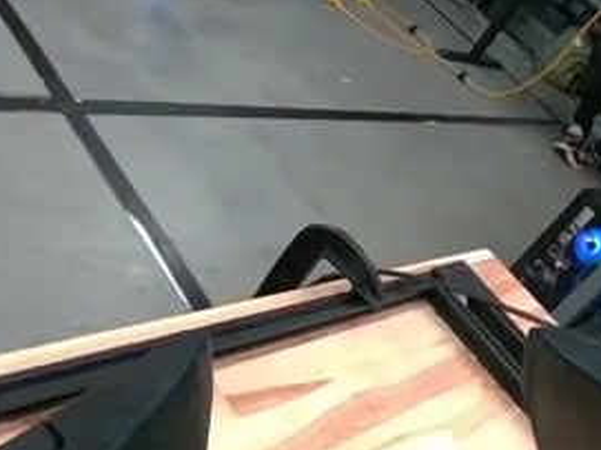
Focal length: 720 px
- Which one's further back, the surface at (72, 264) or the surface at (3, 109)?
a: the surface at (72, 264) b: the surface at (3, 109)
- b
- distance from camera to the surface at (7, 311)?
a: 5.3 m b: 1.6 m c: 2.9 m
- b
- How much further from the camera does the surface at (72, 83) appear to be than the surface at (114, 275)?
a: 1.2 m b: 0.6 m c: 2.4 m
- b
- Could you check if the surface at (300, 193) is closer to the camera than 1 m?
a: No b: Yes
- a
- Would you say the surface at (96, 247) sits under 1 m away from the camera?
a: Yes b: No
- b
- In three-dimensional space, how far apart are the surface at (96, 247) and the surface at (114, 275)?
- 0.1 m
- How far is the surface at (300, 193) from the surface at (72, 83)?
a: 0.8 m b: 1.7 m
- a
